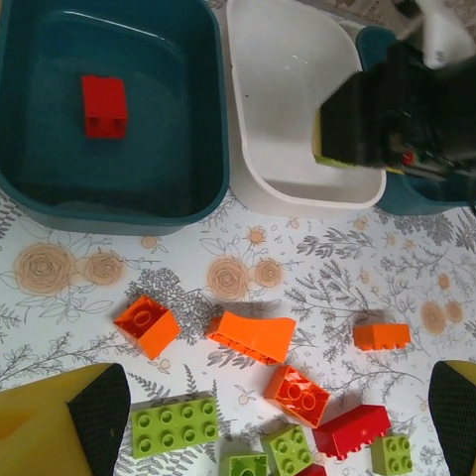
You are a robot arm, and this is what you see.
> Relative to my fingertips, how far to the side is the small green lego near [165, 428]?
Left: 8.0 centimeters.
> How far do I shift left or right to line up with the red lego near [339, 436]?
Right: 5.5 centimeters.
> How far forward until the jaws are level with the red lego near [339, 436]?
About 14.7 centimeters.
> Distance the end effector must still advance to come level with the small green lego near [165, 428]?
About 12.3 centimeters.
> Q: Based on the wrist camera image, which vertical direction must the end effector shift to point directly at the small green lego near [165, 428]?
Down.
